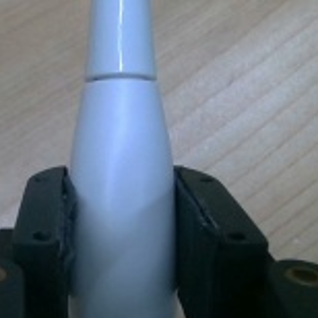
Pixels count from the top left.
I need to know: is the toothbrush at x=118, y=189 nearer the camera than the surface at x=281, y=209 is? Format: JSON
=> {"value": true}
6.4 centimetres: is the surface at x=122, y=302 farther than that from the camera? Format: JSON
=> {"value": true}
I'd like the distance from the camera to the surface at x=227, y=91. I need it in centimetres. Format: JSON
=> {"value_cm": 17.1}
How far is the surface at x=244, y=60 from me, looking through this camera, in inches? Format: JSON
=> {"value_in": 6.9}
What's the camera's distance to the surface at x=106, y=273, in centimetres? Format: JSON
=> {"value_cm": 8.9}
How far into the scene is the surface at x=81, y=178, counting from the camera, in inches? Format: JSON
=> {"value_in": 3.6}
